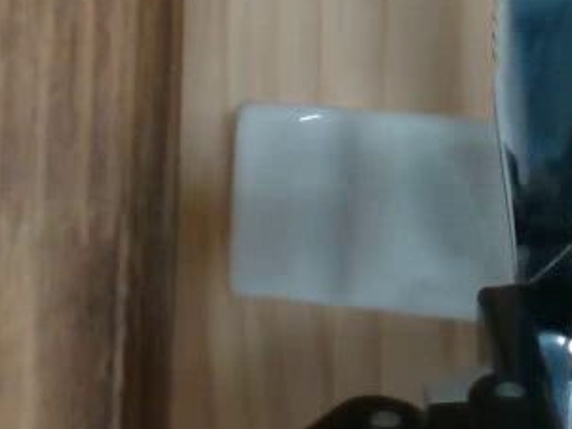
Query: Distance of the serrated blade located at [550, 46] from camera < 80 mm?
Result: no
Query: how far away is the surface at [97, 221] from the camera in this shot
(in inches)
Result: around 6.4 in
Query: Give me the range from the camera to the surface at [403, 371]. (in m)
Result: around 0.247 m
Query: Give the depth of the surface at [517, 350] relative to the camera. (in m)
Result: around 0.161 m
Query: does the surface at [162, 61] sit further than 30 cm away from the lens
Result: no
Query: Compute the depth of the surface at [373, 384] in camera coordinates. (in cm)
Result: around 24.9 cm
